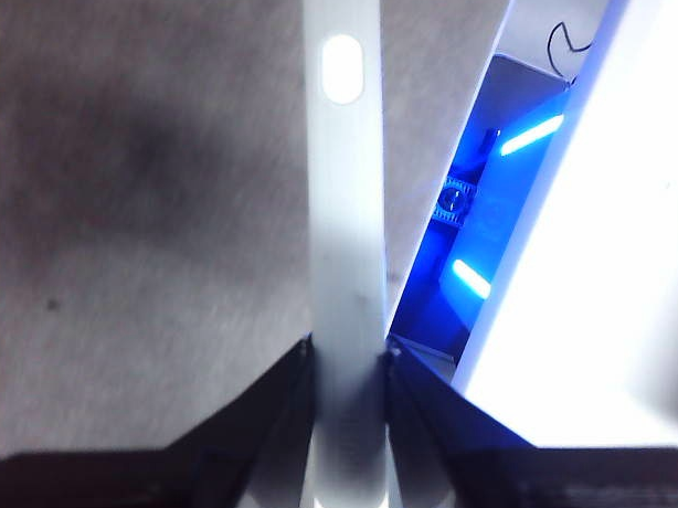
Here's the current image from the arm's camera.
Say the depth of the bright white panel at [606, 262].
roughly 9.9 in
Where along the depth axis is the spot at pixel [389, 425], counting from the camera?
roughly 4.7 in
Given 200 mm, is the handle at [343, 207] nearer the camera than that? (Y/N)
Y
